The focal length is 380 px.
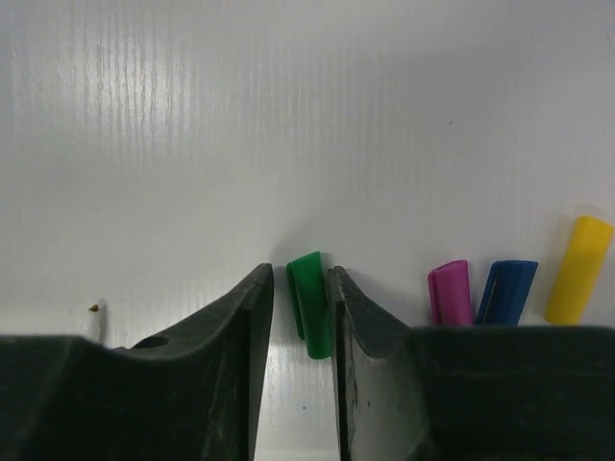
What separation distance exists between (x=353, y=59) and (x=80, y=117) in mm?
112

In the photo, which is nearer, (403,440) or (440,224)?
(403,440)

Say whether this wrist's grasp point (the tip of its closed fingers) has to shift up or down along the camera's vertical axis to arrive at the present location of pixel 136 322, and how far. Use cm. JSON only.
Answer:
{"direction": "down", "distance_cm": 2.3}

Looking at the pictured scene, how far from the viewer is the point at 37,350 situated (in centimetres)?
3.4

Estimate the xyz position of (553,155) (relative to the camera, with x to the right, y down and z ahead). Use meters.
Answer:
(0.090, -0.027, 0.140)

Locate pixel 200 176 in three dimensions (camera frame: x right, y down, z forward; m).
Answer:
(-0.046, -0.021, 0.151)

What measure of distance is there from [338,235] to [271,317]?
41 millimetres

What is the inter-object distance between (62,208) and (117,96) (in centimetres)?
5.2

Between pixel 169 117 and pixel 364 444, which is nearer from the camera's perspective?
pixel 364 444

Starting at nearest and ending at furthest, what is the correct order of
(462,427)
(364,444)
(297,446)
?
1. (462,427)
2. (364,444)
3. (297,446)

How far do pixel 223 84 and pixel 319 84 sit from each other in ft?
0.123

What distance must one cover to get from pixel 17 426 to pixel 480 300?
0.486 feet

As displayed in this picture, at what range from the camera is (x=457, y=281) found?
0.460ft

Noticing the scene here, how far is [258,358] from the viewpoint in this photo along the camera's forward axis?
11.2 centimetres

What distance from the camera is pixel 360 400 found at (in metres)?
0.055

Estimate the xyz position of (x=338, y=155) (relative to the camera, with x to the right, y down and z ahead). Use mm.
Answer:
(9, -28, 146)

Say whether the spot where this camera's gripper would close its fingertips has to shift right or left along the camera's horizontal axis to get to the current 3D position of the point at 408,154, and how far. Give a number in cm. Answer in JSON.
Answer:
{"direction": "right", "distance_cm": 3.9}

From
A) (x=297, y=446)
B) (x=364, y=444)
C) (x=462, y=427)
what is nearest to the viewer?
(x=462, y=427)

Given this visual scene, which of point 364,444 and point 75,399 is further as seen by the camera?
point 364,444

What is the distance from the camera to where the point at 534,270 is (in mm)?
138

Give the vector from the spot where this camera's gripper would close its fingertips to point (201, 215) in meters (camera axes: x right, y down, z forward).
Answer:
(-0.043, -0.022, 0.003)

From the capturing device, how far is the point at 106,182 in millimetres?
154

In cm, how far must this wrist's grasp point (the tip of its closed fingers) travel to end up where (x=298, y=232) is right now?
1.5

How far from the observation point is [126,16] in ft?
0.481

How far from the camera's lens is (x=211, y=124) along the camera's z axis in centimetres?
14.8

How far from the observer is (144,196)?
0.154 m

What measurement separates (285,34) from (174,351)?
12.3 cm
